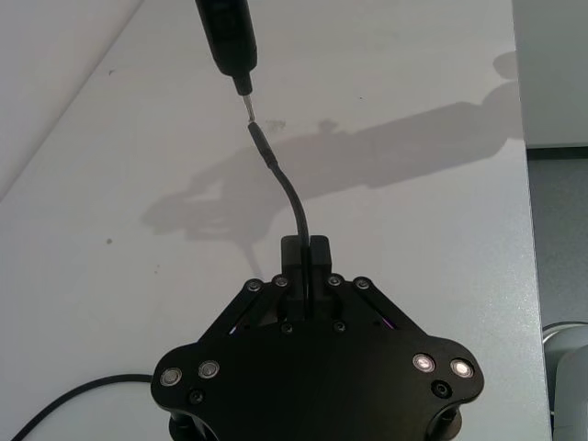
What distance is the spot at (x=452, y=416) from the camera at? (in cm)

9.8

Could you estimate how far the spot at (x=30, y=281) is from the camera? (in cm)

26.4

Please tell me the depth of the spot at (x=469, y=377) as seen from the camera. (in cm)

10.1

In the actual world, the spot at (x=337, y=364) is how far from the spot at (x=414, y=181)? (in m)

0.168

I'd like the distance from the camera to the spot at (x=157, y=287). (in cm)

23.9

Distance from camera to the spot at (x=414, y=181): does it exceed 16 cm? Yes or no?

yes

